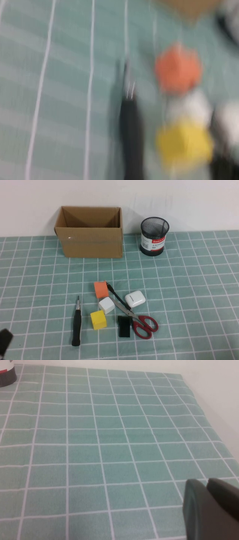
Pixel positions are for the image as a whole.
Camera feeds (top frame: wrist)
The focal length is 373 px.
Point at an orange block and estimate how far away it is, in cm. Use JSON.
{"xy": [177, 67], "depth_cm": 40.2}
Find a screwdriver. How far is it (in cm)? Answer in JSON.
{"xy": [130, 130], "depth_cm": 33.1}
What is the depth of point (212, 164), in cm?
40.3
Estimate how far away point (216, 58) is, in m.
0.563
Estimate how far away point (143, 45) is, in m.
0.453
